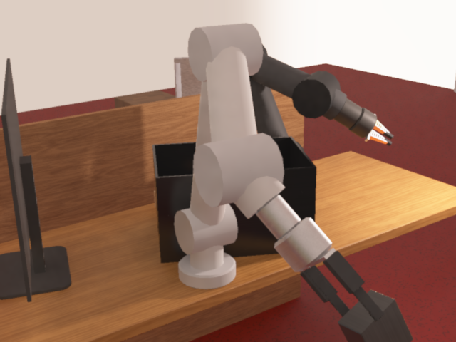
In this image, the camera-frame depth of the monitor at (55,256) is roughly 1.60 metres.
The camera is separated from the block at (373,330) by 0.97 metres.
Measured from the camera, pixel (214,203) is 1.01 metres away.
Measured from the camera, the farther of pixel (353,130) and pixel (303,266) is pixel (353,130).
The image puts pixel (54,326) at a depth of 1.33 metres.
